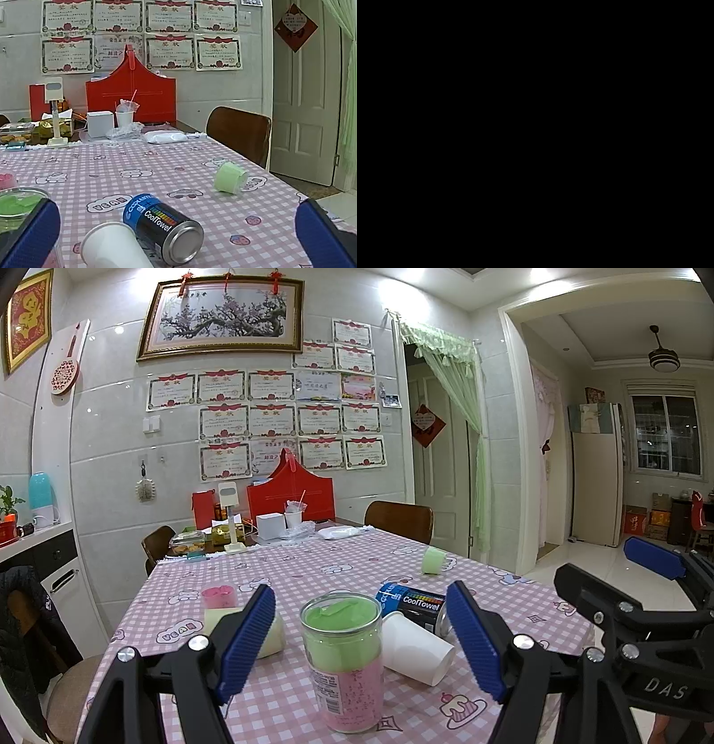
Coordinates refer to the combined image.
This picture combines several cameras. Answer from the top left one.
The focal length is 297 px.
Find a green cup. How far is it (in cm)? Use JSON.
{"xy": [230, 177], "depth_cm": 55.3}
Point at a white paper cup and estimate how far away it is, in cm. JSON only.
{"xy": [122, 265], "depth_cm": 27.0}
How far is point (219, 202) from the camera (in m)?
0.53
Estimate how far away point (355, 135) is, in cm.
201.6
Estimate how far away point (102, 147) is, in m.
0.93
